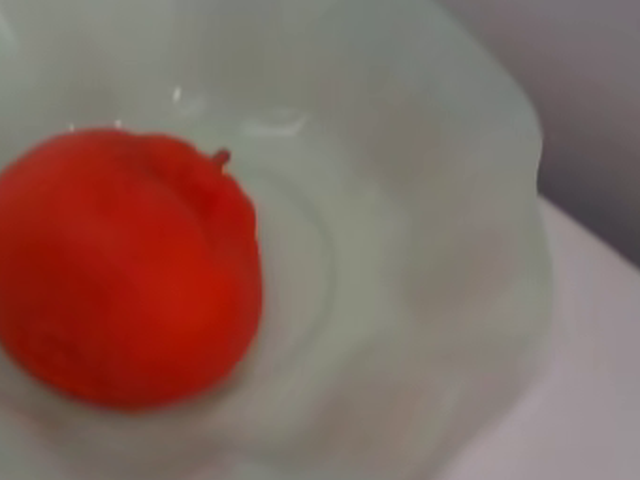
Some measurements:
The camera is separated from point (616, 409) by 37cm.
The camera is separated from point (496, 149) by 36cm.
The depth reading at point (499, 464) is 36cm.
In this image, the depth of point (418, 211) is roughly 38cm.
